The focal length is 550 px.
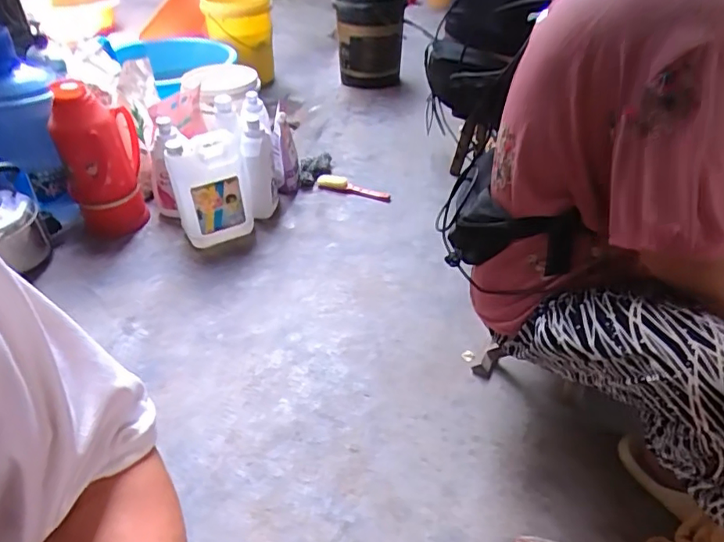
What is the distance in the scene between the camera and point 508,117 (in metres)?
0.678

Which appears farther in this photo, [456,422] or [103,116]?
[103,116]

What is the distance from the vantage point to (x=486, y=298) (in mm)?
839

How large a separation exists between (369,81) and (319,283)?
1408 mm

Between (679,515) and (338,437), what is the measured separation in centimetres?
54.1

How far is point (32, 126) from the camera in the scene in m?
1.341

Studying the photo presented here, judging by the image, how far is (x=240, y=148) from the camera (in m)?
1.450

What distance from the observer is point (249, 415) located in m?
1.019

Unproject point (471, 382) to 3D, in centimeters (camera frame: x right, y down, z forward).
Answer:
(21.1, 21.4, 105.7)

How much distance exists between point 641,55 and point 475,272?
39.9cm

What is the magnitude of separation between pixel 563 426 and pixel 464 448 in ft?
0.595

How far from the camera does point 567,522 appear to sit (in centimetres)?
82.3

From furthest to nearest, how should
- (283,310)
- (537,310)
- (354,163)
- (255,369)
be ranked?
1. (354,163)
2. (283,310)
3. (255,369)
4. (537,310)

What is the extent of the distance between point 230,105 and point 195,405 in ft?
3.007

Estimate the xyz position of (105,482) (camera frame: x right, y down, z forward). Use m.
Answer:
(-0.137, 0.113, 0.294)

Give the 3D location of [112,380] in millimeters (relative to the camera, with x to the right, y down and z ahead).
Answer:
(-136, 60, 299)

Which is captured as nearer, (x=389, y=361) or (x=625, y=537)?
(x=625, y=537)

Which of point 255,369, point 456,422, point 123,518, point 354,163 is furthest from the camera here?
point 354,163

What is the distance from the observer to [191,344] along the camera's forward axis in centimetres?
117.6

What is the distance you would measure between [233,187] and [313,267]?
0.946 ft

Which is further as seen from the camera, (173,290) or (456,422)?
(173,290)

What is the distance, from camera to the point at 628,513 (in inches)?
32.75

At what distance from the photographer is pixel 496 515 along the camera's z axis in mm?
841
